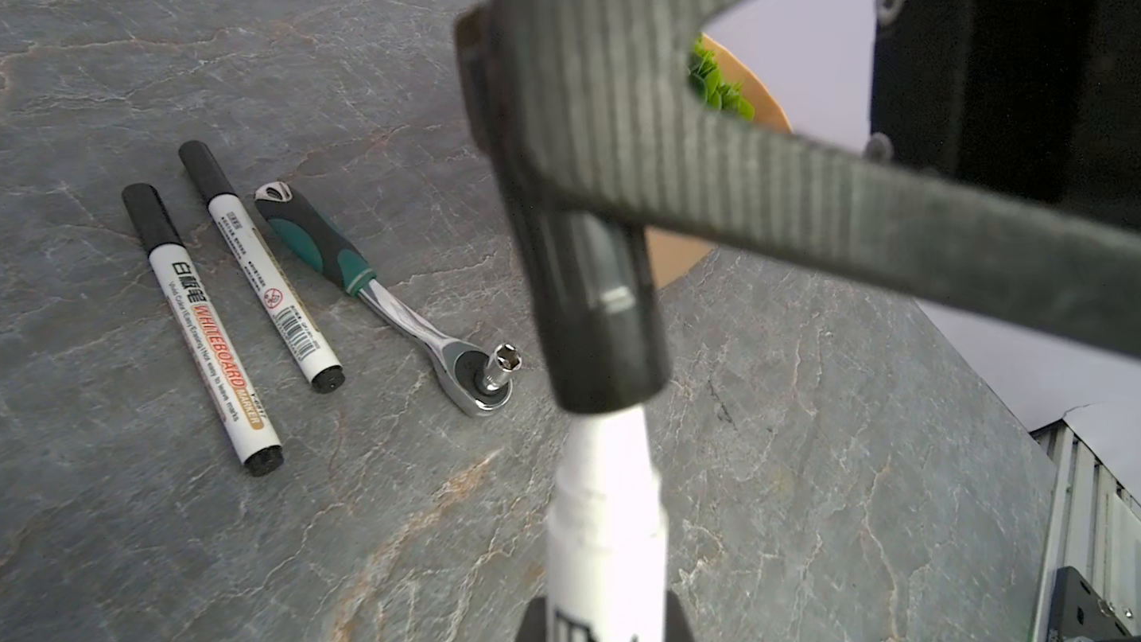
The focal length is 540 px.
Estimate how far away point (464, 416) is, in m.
0.266
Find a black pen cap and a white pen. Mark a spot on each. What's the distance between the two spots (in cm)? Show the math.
Black pen cap: at (143, 203), depth ≈ 23.6 cm
White pen: at (318, 362), depth ≈ 23.4 cm
Offset in the image plane ≈ 10.2 cm
Depth offset = 23.6 − 23.4 = 0.2 cm
Distance = √(offset in the image plane² + depth offset²) = √(10.2² + 0.2²) = 10.2 cm
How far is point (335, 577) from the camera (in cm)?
20.7
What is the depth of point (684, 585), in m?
0.274
